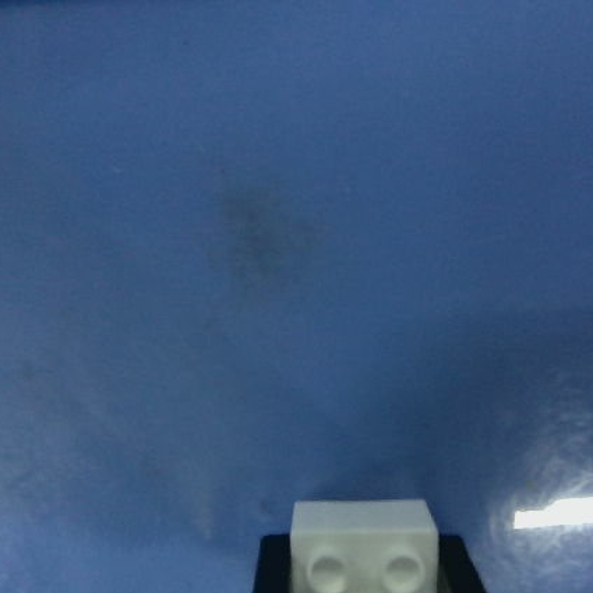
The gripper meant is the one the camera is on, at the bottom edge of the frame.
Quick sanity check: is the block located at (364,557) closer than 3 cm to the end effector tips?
yes
